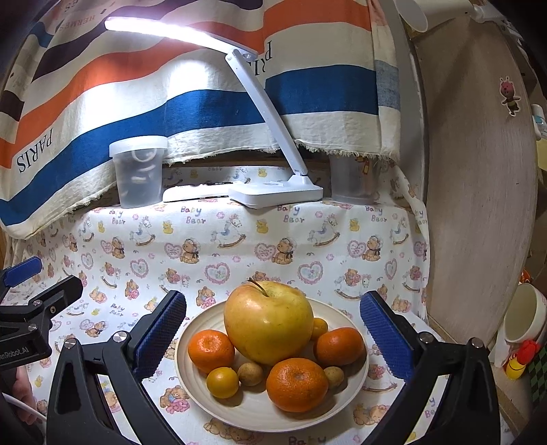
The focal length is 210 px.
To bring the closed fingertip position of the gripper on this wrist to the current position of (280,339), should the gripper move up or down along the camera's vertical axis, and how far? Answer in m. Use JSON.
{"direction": "down", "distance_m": 0.056}

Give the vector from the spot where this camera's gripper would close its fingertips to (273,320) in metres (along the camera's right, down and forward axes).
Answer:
(-0.001, 0.040, 0.039)

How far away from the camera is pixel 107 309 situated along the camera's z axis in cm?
23.9

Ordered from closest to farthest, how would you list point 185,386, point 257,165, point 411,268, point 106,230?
point 185,386 → point 106,230 → point 411,268 → point 257,165

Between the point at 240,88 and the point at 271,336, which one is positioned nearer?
the point at 271,336

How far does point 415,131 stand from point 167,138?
43.3 centimetres

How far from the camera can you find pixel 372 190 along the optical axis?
0.297 meters

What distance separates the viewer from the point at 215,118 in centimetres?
29.6

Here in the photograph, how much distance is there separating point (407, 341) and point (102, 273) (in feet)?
1.380

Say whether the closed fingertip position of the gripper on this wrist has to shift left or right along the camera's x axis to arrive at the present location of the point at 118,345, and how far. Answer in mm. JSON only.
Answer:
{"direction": "left", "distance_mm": 60}

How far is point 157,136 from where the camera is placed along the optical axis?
26.0 cm

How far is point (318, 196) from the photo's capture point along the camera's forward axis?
0.309 m

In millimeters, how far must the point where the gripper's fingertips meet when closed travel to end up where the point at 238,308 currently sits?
70

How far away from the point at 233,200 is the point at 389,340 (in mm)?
278

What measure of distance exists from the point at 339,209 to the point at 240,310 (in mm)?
195

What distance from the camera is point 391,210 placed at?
0.974ft

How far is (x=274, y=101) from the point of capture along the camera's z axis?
258 millimetres

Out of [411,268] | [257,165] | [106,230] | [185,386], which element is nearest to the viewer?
[185,386]

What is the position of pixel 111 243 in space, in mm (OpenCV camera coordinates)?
(-264, 20, 267)

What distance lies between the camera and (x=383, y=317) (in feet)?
0.261

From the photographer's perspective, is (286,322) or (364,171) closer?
(286,322)

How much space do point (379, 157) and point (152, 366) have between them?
0.931 ft

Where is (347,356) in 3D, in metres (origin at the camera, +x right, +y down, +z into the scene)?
(0.067, 0.115, 0.159)

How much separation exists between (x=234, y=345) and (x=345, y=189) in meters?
0.264

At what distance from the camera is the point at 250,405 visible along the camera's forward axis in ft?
0.451

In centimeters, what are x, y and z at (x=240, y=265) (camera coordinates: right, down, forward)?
(-4.6, 4.8, 28.9)

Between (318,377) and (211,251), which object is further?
(211,251)
